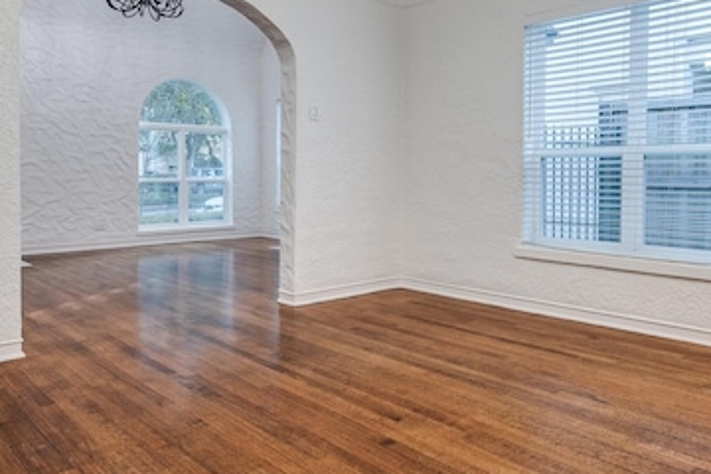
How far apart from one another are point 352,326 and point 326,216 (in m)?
1.18

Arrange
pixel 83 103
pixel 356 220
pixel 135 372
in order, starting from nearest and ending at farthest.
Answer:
pixel 135 372
pixel 356 220
pixel 83 103

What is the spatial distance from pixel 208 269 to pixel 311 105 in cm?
269

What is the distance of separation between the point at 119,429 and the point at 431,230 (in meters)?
3.37

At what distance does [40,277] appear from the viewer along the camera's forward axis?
6.30 m

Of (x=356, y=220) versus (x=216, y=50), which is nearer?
(x=356, y=220)

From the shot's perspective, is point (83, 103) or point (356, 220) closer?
point (356, 220)

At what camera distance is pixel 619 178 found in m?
4.17

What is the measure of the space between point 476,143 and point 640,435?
2959 millimetres

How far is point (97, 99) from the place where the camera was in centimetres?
842

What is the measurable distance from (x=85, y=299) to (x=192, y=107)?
497 cm

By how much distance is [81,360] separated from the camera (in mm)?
3537

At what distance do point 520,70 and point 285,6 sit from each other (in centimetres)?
192

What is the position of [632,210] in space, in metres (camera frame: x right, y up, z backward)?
(1.94, 0.19, -4.11)

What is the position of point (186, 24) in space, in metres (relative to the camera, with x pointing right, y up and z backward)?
(-2.56, 3.25, -9.00)

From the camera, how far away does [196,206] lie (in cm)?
976

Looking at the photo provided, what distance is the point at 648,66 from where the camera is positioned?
3919 millimetres

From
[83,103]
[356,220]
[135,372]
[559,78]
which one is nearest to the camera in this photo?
[135,372]

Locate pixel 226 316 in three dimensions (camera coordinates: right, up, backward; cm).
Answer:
(-96, -59, -455)

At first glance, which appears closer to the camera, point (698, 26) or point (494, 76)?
point (698, 26)

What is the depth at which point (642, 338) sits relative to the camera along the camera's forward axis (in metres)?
3.92

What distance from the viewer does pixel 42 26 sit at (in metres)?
7.90

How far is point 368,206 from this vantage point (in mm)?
5368
